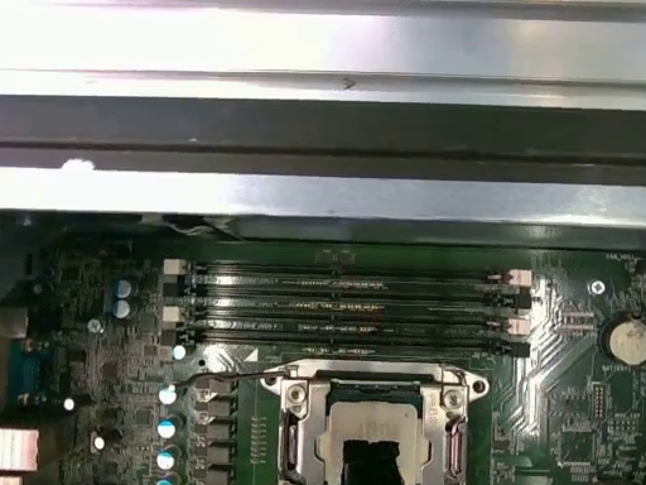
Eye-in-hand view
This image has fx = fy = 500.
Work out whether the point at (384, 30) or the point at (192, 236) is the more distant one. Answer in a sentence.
Of the point at (384, 30) and the point at (192, 236), the more remote from the camera is the point at (384, 30).
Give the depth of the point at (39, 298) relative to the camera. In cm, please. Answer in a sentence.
The distance from the camera to the point at (39, 298) comes out to 22.5 centimeters.
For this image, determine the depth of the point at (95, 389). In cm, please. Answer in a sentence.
The point at (95, 389) has a depth from the camera of 22.9 centimeters.
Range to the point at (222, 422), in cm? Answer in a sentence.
The point at (222, 422) has a depth from the camera of 22.1 centimeters.
